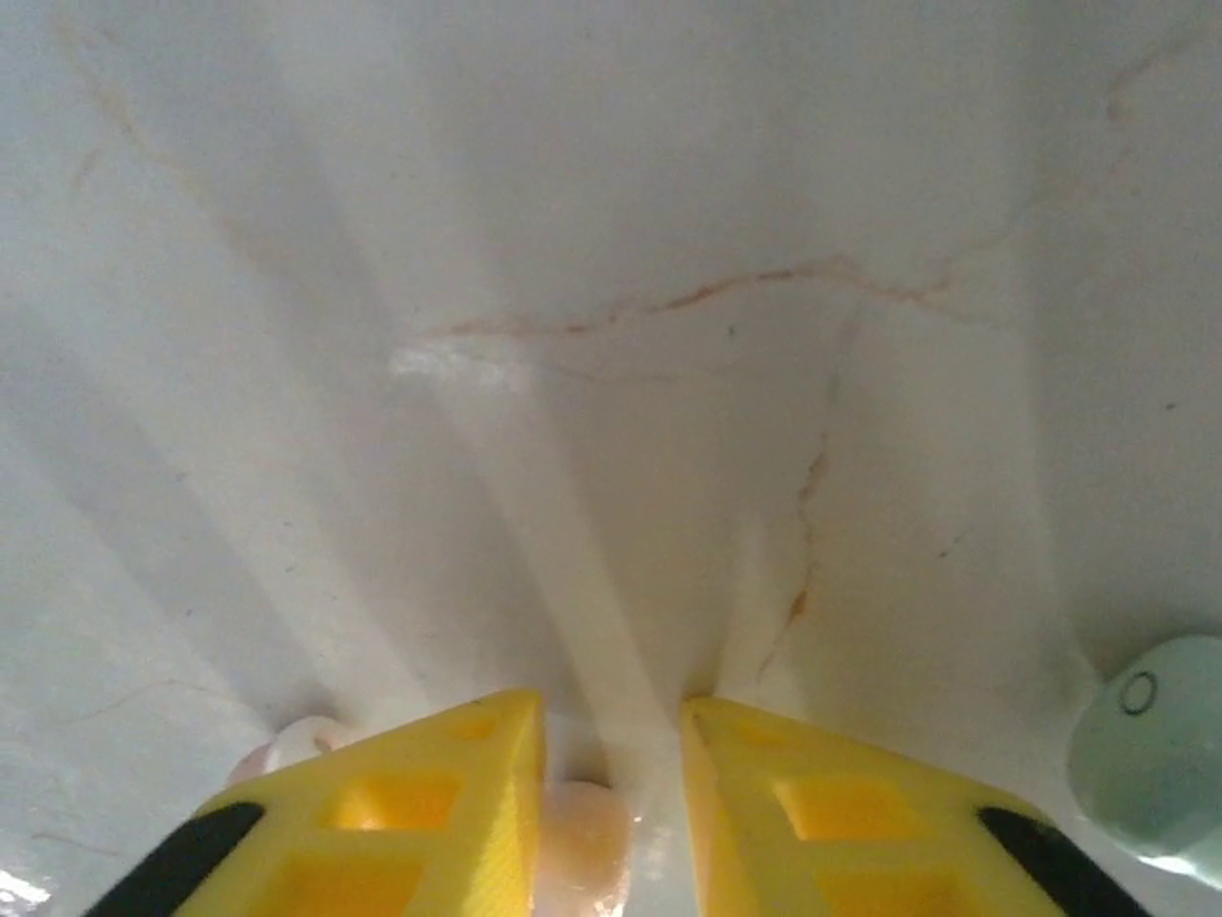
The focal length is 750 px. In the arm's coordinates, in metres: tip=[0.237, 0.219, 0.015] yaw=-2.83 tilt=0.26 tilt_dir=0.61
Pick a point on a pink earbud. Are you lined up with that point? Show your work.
Pink earbud: at (585, 841)
Spot straight below the gripper: (618, 725)
Gap right in the picture ≈ -0.002 m
Gap up in the picture ≈ -0.012 m
Picture right, in the arm's axes = (cos(yaw), sin(yaw)) = (cos(-2.83), sin(-2.83)) = (-0.952, -0.307)
Picture up, in the arm's axes = (-sin(yaw), cos(yaw)) = (0.307, -0.952)
Move = gap right · picture right + gap up · picture up = -0.002 · (-0.952, -0.307) + (-0.012) · (0.307, -0.952) = (-0.002, 0.012) m
Target = tip + move = (0.237, 0.219) + (-0.002, 0.012) = (0.235, 0.231) m
Distance to move = √((-0.002)² + 0.012²) = 0.012 m
Lined up (within 0.02 m)? 0.012 < 0.02, so yes
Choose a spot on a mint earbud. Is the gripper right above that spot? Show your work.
Mint earbud: at (1156, 755)
Spot straight below the gripper: (618, 725)
Gap right in the picture ≈ 0.050 m
Gap up in the picture ≈ 0.024 m (measured parallel to the ground, though from here the point appears below the landing spot)
Picture right, in the arm's axes = (cos(yaw), sin(yaw)) = (cos(-2.83), sin(-2.83)) = (-0.952, -0.307)
Picture up, in the arm's axes = (-sin(yaw), cos(yaw)) = (0.307, -0.952)
Move = gap right · picture right + gap up · picture up = 0.050 · (-0.952, -0.307) + 0.024 · (0.307, -0.952) = (-0.040, -0.038) m
Target = tip + move = (0.237, 0.219) + (-0.040, -0.038) = (0.197, 0.181) m
Distance to move = √((-0.040)² + (-0.038)²) = 0.055 m
Lined up (within 0.02 m)? 0.055 ≥ 0.02, so no
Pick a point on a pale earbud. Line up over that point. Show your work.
Pale earbud: at (306, 736)
Spot straight below the gripper: (618, 725)
Gap right in the picture ≈ -0.046 m
Gap up in the picture ≈ -0.013 m
Picture right, in the arm's axes = (cos(yaw), sin(yaw)) = (cos(-2.83), sin(-2.83)) = (-0.952, -0.307)
Picture up, in the arm's axes = (-sin(yaw), cos(yaw)) = (0.307, -0.952)
Move = gap right · picture right + gap up · picture up = -0.046 · (-0.952, -0.307) + (-0.013) · (0.307, -0.952) = (0.040, 0.026) m
Target = tip + move = (0.237, 0.219) + (0.040, 0.026) = (0.277, 0.245) m
Distance to move = √(0.040² + 0.026²) = 0.048 m
Lined up before moving (within 0.02 m)? 0.048 ≥ 0.02, so no
